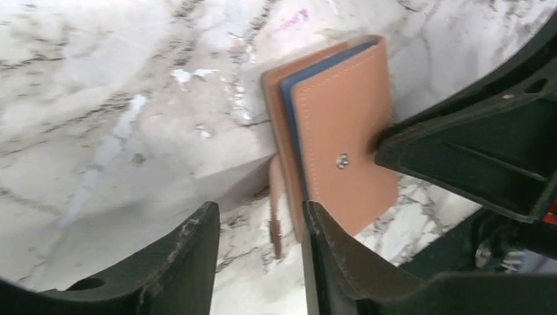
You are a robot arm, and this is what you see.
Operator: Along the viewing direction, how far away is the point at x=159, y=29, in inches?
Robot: about 5.9 in
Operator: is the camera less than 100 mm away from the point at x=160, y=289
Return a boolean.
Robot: true
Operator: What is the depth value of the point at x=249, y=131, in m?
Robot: about 0.188 m
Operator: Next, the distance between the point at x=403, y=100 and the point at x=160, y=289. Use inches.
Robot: about 8.8 in
